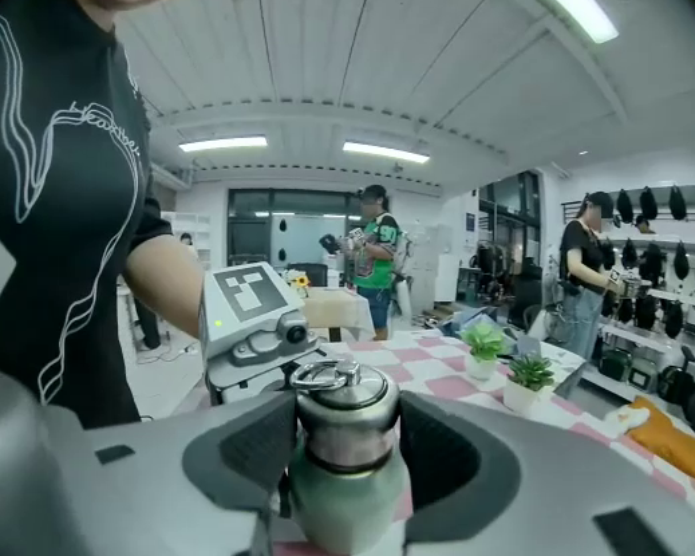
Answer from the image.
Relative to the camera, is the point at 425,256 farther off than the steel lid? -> yes
